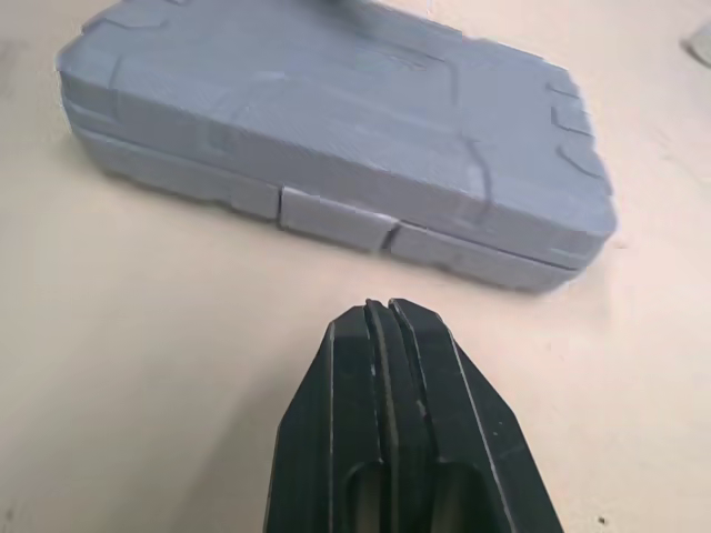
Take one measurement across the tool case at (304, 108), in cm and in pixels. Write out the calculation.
True span ≈ 19.2 cm
Opposite edges: (70, 44), (610, 193)
Span in pixels = sqrt((610 - 70)^2 + (193 - 44)^2) = 560 px
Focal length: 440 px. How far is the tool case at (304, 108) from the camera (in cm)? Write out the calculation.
Depth = focal length * true span / span in pixels = 440 * 19.2 / 560 = 15.1 cm
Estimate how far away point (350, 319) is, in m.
0.079
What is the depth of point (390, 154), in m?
0.141
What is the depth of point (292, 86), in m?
0.150
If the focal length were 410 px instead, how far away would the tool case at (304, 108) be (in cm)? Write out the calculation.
Depth = focal length * true span / span in pixels = 410 * 19.2 / 560 = 14.1 cm
